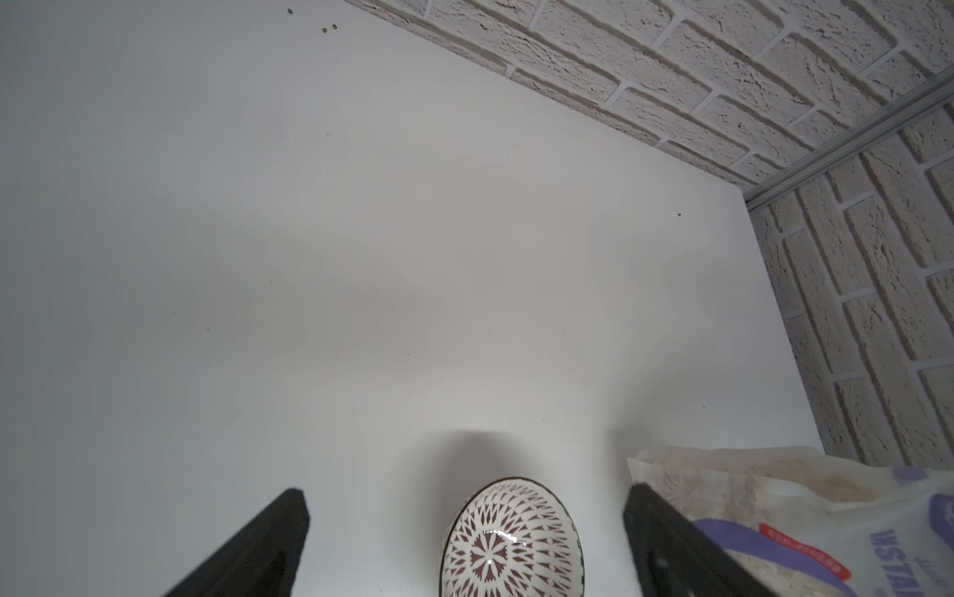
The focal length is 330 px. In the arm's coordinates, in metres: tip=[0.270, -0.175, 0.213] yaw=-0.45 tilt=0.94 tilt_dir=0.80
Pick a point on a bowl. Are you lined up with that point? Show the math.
Bowl: pixel (510, 542)
Spot straight below the gripper: (372, 470)
Offset right in the image ≈ 0.110 m
Offset up in the image ≈ -0.050 m
Image right, in the arm's axes = (cos(yaw), sin(yaw)) = (cos(-0.45), sin(-0.45)) = (0.900, -0.435)
Image up, in the arm's axes = (-sin(yaw), cos(yaw)) = (0.435, 0.900)
Move = offset right × image right + offset up × image up = 0.110 × (0.900, -0.435) + (-0.050) × (0.435, 0.900) = (0.077, -0.093) m
Goal = tip + move = (0.270, -0.175) + (0.077, -0.093) = (0.347, -0.268) m
Distance to move = √(0.077² + (-0.093)²) = 0.121 m
Lined up (within 0.02 m)? 0.121 ≥ 0.02, so no
